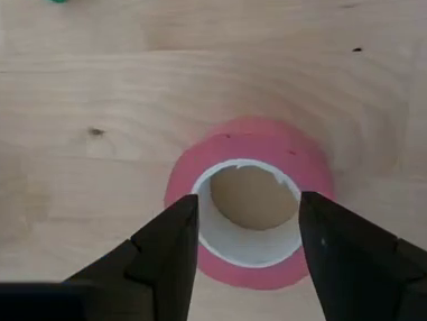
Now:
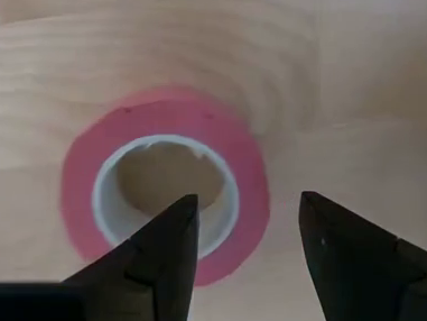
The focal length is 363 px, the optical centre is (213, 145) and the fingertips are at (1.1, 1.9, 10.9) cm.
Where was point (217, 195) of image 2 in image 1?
[289, 218]
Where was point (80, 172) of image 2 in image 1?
[182, 178]
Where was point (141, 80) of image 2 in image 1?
[245, 109]
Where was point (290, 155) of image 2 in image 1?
[366, 195]
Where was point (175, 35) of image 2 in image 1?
[278, 77]
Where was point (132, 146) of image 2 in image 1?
[227, 164]
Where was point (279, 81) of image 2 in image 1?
[367, 128]
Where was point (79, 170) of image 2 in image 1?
[182, 176]
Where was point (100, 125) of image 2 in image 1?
[205, 143]
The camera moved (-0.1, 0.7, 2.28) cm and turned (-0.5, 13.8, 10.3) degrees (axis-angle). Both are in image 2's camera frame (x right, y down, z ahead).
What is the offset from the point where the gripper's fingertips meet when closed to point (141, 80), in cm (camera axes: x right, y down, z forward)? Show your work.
Same point in image 1: (245, 109)
Lens distortion: small
Without the rotation = (245, 109) rotated by (0.5, -13.8, -10.3) degrees = (150, 108)
Shift in y = 108 - 80 = 28 px
Pixels from centre = 108 - 145 = -37 px
Depth = (focal length · move down - pixels from centre · move ahead) / shift = (363 · 0.7 - (-37) · 2.28) / 28 = (254.1 - (-84.36)) / 28 = 338.46 / 28 = 12.1 cm
Right of the camera = (x - centre x) · depth / focal length = (141 - 213) · 12.1 / 363 = -2.4 cm
Down from the camera = (y - centre y) · depth / focal length = (80 - 145) · 12.1 / 363 = -2.2 cm
From the fingertips = (right, down, depth) - fingertips = (-2.4, -2.2, 12.1) - (1.1, 1.9, 10.9) = (-3.5, -4.1, 1.2) cm
Would the fingertips close on that exact spot? no
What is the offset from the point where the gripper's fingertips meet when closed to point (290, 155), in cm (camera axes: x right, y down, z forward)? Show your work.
Same point in image 1: (366, 195)
Lens distortion: small
Without the rotation = (366, 195) rotated by (0.5, -13.8, -10.3) degrees = (277, 170)
Shift in y = 170 - 155 = 15 px
Pixels from centre = 170 - 145 = 25 px
Depth = (focal length · move down - pixels from centre · move ahead) / shift = (363 · 0.7 - 25 · 2.28) / 15 = (254.1 - 57) / 15 = 197.1 / 15 = 13.1 cm
Right of the camera = (x - centre x) · depth / focal length = (290 - 213) · 13.1 / 363 = 2.8 cm
Down from the camera = (y - centre y) · depth / focal length = (155 - 145) · 13.1 / 363 = 0.4 cm
From the fingertips = (right, down, depth) - fingertips = (2.8, 0.4, 13.1) - (1.1, 1.9, 10.9) = (1.7, -1.5, 2.2) cm
Would the fingertips close on that exact spot? no
